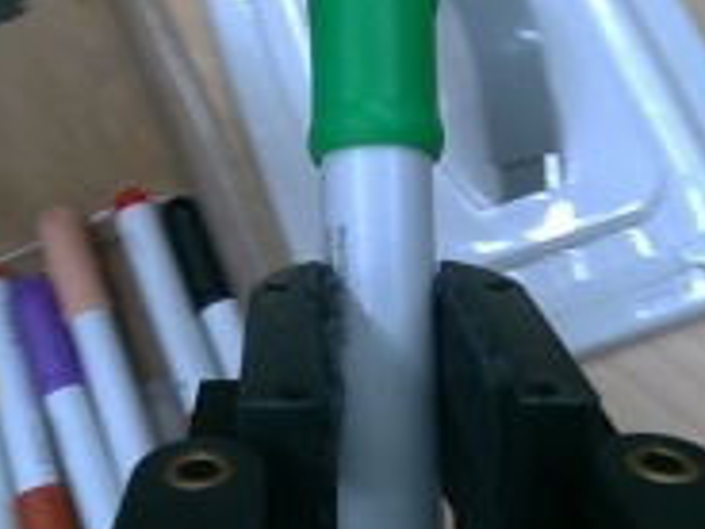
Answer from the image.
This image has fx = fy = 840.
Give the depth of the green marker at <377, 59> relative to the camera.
About 0.115 m.
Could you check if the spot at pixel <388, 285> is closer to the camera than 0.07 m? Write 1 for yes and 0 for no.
0
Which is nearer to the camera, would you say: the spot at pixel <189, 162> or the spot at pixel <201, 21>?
The spot at pixel <189, 162>.
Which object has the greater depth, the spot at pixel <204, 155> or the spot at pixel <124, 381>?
The spot at pixel <124, 381>.
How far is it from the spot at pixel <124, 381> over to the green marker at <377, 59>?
About 0.197 m.
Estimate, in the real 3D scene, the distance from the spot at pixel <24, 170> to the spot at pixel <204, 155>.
About 0.143 m.
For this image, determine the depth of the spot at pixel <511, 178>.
About 0.296 m.
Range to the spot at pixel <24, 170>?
About 0.300 m.
